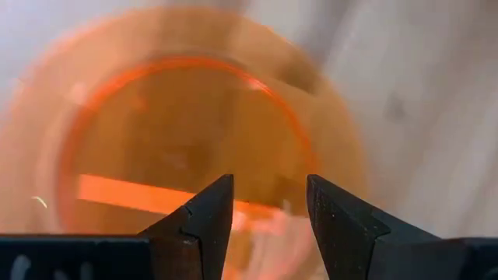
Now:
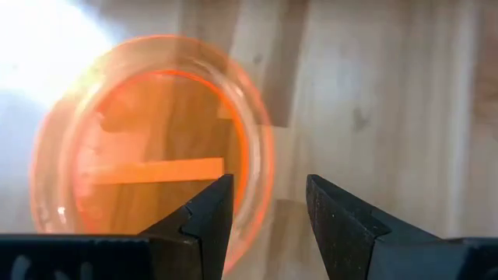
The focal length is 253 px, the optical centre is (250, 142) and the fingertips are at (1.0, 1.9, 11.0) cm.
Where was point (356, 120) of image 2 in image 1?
[394, 109]
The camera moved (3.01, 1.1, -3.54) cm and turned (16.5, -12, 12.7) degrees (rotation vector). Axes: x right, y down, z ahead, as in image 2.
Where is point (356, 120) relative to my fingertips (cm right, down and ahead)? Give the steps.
Match in image 1: (394, 109)
Lens distortion: small
With the camera's turn undone = (394, 109) rotated by (-16.5, 12, -12.7) degrees = (467, 141)
Shift in x = 467 - 356 = 111 px
Pixels from centre = 467 - 250 = 217 px
Depth = (focal length * move right - pixels from centre * move ahead) / shift = (253 * 3.01 - 217 * (-3.54)) / 111 = (761.53 - (-768.18)) / 111 = 1529.71 / 111 = 13.8 cm
Right of the camera = (x - centre x) * depth / focal length = (356 - 250) * 13.8 / 253 = 5.8 cm
Down from the camera = (y - centre y) * depth / focal length = (120 - 142) * 13.8 / 253 = -1.2 cm
Offset = (right, down, depth) - fingertips = (5.8, -1.2, 13.8) - (1.0, 1.9, 11.0) = (4.8, -3.1, 2.8) cm
Would the fingertips close on that exact spot? no
